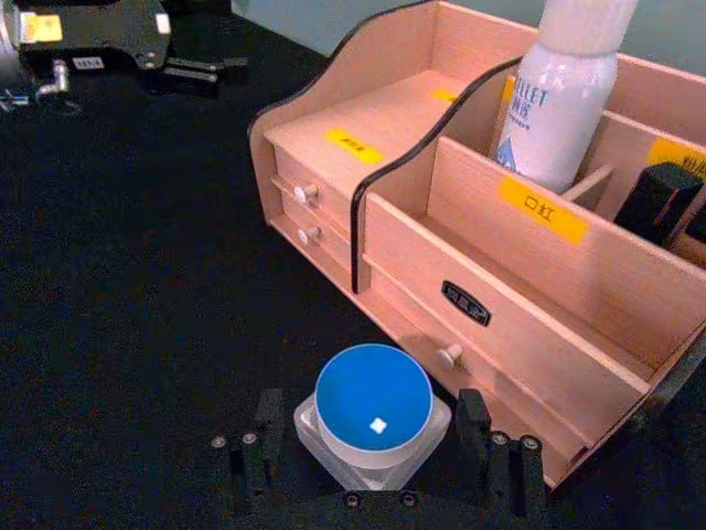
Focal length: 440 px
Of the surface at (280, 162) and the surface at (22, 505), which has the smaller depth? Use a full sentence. Of the surface at (280, 162) and the surface at (22, 505), nearest the camera position is the surface at (22, 505).
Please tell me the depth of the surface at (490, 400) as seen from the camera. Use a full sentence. From where the picture was taken, the surface at (490, 400) is about 24.5 centimetres away.
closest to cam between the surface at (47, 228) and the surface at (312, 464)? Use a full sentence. In the depth comparison of the surface at (47, 228) and the surface at (312, 464), the closer one is the surface at (312, 464).
